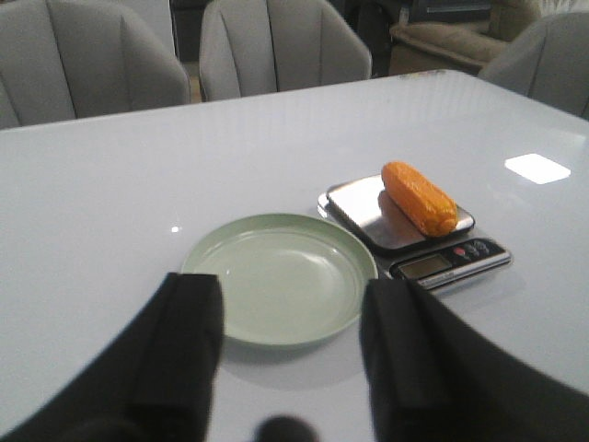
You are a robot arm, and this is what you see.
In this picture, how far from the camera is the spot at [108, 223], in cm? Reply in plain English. The depth of the spot at [108, 223] is 56.8 cm.
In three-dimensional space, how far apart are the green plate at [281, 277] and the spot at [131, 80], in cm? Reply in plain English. The distance from the green plate at [281, 277] to the spot at [131, 80] is 79.3 cm.
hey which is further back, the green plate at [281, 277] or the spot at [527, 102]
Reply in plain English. Of the two, the green plate at [281, 277] and the spot at [527, 102], the farther is the spot at [527, 102].
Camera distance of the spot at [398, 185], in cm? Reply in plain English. The picture puts the spot at [398, 185] at a depth of 53.1 cm.
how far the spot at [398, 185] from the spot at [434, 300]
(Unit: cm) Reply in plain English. The 3D distance between the spot at [398, 185] and the spot at [434, 300] comes to 44.3 cm.
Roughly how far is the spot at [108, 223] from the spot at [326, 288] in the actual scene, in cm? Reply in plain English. The actual distance between the spot at [108, 223] and the spot at [326, 288] is close to 29.2 cm.
